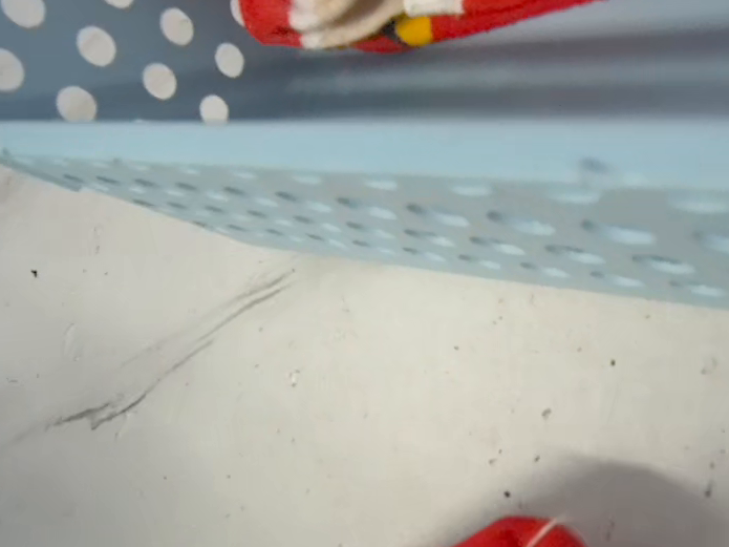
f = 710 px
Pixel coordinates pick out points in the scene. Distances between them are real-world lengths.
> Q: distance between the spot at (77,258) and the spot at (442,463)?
Approximately 19.5cm
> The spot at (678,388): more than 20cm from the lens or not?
No
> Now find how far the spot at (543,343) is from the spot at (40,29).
Approximately 13.6cm
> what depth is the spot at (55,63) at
Approximately 19.6cm
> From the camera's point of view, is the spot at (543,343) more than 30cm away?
No
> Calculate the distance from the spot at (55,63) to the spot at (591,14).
Approximately 12.7cm
